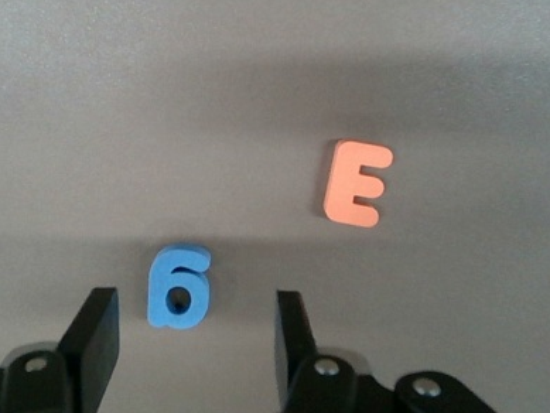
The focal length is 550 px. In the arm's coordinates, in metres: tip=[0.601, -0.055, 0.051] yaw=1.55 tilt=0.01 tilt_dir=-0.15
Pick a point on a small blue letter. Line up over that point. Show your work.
Small blue letter: pixel (178, 284)
Going straight down, the gripper lands at: (203, 275)
Gap right in the picture ≈ -0.010 m
Gap up in the picture ≈ -0.004 m
Picture right, in the arm's axes = (cos(yaw), sin(yaw)) = (cos(1.55), sin(1.55)) = (0.021, 1.000)
Picture up, in the arm's axes = (-sin(yaw), cos(yaw)) = (-1.000, 0.021)
Move = gap right * picture right + gap up * picture up = -0.010 * (0.021, 1.000) + (-0.004) * (-1.000, 0.021) = (0.004, -0.010) m
Target = tip + move = (0.601, -0.055) + (0.004, -0.010) = (0.605, -0.065) m
Length of the move = sqrt(0.004^2 + (-0.010)^2) = 0.011 m
Lined up before the move (within 0.02 m)? 0.011 < 0.02, so yes
